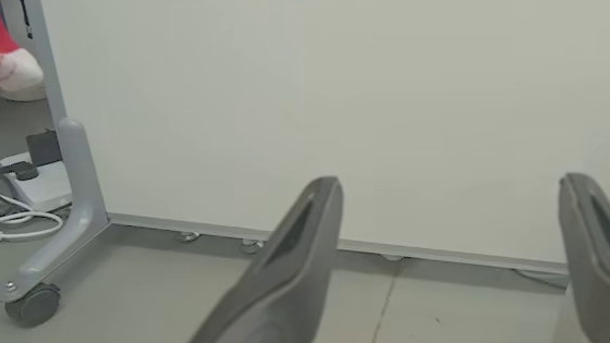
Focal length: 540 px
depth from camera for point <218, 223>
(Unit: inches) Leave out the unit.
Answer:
36.3
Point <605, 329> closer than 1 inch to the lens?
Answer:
nope
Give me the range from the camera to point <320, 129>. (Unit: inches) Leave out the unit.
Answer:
30.7
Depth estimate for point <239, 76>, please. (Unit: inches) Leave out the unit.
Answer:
30.3
